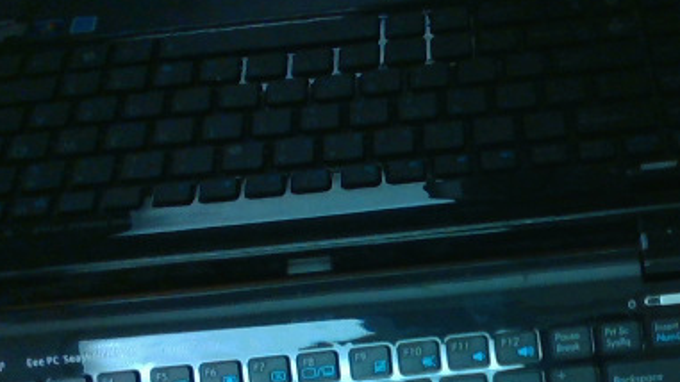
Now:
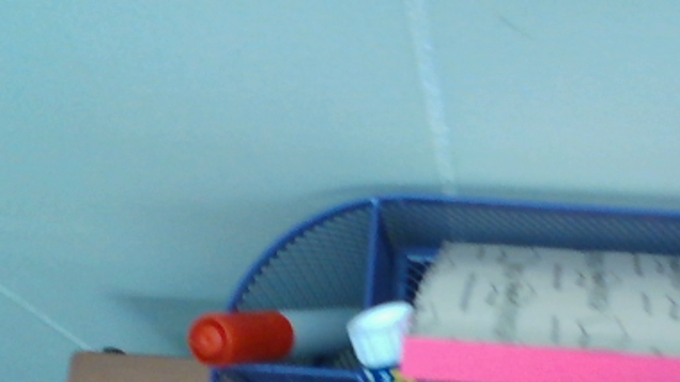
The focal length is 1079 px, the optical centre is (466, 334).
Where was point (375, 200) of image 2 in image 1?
out of view
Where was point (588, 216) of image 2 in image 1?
out of view
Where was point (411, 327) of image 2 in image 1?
out of view
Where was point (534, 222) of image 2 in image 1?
out of view
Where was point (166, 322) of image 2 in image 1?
out of view
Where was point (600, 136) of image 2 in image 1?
out of view
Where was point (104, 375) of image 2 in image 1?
out of view
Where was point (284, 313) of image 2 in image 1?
out of view
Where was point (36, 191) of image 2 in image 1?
out of view
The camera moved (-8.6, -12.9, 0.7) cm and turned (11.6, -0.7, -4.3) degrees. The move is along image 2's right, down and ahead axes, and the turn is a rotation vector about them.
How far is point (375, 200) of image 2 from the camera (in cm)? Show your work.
Same point in image 1: out of view, so can't triangulate
Depth by eye: about 32.6 cm
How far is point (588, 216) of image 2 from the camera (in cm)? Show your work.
Same point in image 1: out of view, so can't triangulate
Depth by eye: about 32.8 cm
